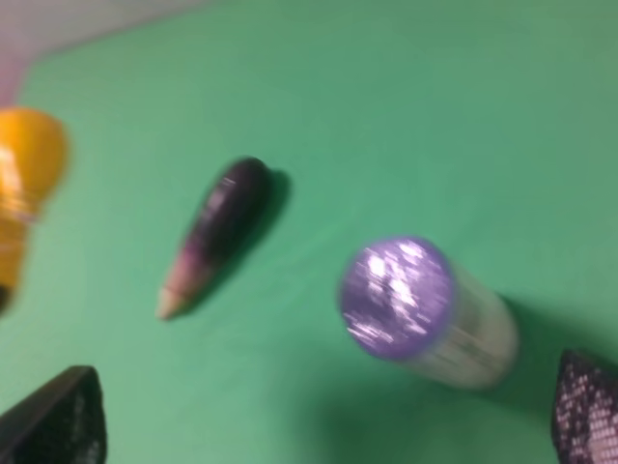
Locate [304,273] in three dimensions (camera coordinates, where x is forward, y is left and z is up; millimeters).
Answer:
(474, 2, -30)

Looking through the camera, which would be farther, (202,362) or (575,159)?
(202,362)

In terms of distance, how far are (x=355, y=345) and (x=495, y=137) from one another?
17.8 cm

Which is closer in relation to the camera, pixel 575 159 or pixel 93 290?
pixel 575 159

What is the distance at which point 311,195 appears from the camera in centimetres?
49.5

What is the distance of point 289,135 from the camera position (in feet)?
1.748

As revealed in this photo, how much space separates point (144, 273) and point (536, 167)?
389 millimetres

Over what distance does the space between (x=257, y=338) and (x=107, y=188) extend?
305 millimetres

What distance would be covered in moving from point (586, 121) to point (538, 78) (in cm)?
4.9

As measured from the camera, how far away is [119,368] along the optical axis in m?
0.568

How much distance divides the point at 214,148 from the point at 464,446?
37.1 cm

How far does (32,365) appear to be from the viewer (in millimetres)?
645

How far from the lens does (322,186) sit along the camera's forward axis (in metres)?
0.490

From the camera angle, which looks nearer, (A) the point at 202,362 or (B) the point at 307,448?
(B) the point at 307,448

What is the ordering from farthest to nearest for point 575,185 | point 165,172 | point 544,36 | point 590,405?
point 165,172 → point 544,36 → point 575,185 → point 590,405

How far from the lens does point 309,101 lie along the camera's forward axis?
1.741 feet

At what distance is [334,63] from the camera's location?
1.723ft

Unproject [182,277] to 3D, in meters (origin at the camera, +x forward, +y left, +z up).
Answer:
(0.537, 0.114, -0.038)

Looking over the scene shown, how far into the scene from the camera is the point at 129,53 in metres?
0.739

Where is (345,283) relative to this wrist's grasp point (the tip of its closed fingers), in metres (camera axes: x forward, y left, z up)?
(0.184, -0.016, 0.006)

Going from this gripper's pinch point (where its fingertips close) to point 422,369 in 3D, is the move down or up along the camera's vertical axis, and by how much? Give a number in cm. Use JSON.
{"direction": "down", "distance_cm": 3.9}

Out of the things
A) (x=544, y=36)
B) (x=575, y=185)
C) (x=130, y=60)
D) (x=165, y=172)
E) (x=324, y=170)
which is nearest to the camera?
(x=575, y=185)

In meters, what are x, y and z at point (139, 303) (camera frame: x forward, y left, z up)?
(0.585, 0.167, -0.067)

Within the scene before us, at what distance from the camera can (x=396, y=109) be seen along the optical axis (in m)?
0.467

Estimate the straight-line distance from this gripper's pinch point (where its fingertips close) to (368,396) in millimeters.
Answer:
298

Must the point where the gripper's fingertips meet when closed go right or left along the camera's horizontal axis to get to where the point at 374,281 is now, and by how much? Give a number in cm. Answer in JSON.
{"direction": "right", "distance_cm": 3.0}

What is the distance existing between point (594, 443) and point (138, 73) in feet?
2.302
